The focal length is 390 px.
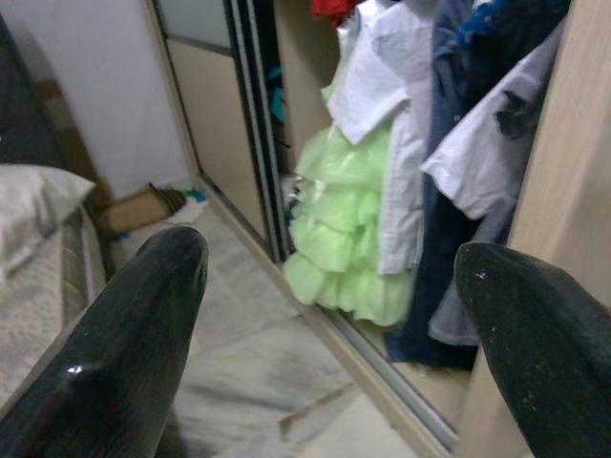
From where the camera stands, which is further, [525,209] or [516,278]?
[525,209]

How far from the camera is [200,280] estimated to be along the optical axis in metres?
0.094

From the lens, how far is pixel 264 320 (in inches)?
44.95

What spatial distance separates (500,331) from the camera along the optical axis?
0.271 feet

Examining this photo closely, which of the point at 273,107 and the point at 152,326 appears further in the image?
the point at 273,107

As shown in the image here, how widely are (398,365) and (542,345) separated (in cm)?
88.9

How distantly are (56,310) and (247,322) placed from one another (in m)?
0.539

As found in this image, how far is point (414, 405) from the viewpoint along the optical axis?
0.811m

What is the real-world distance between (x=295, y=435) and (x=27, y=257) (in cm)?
69.3

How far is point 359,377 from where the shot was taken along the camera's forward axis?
93.5cm

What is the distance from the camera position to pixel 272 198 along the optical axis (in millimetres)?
1114

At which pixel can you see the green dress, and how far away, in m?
[347, 239], 0.759 m

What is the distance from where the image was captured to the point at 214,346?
1.065 m

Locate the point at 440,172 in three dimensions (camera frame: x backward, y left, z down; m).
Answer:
(-0.557, -0.188, -0.081)

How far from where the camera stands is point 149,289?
0.069 meters

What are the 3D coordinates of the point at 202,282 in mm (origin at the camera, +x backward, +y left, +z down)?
(-97, 27, 14)

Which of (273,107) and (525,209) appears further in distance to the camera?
(273,107)

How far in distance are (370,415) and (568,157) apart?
0.730m
